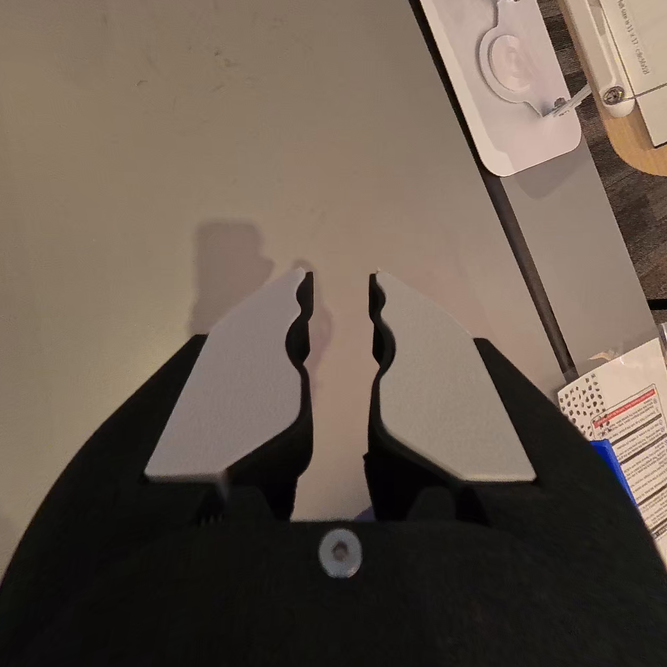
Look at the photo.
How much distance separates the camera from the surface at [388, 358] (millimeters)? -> 89 millimeters.
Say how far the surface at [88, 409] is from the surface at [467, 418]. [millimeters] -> Estimated: 276 millimeters.
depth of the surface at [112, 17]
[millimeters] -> About 259 millimeters from the camera.
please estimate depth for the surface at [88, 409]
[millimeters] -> About 263 millimeters.
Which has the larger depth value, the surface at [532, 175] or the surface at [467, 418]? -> The surface at [532, 175].
